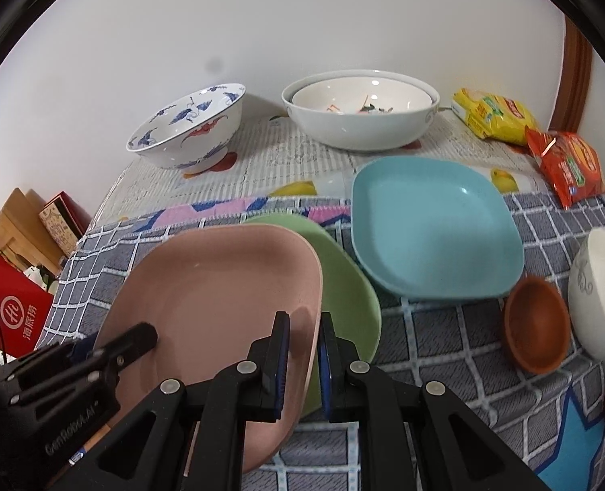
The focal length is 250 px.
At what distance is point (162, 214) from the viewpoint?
0.227 metres

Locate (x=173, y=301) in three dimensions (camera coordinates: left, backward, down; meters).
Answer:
(0.085, -0.146, 0.036)

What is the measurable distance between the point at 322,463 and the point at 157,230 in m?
0.230

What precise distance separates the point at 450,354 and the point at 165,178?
35.0cm

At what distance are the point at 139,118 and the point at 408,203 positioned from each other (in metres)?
0.399

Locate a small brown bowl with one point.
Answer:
(537, 325)

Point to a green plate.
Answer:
(346,281)

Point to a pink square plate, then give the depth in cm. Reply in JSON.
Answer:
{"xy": [217, 289], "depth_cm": 14.6}

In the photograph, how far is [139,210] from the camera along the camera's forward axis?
0.250m

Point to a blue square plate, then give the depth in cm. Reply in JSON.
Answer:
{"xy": [434, 228], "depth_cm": 16.6}

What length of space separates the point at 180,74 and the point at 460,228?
37.6 centimetres

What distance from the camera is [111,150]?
12.78 inches

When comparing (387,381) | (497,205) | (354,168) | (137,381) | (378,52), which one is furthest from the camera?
(378,52)

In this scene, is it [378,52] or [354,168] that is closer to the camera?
[354,168]

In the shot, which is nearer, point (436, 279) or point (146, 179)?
point (436, 279)

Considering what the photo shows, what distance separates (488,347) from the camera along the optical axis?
11.2 centimetres

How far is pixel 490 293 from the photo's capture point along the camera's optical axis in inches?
4.51

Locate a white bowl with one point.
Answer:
(599, 301)

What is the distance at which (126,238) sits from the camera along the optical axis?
0.214 meters

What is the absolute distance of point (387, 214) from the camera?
18.0 centimetres

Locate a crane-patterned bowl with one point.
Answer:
(189, 128)

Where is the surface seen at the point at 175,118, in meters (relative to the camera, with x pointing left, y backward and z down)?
(0.182, -0.289, -0.184)

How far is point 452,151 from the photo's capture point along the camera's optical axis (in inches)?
8.97
